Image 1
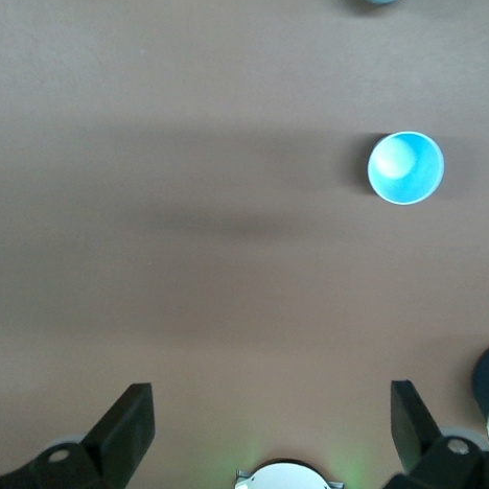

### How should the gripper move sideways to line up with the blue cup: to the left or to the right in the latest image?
right

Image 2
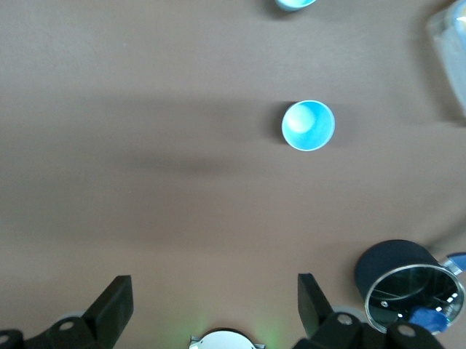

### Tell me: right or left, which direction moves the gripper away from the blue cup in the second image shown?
left

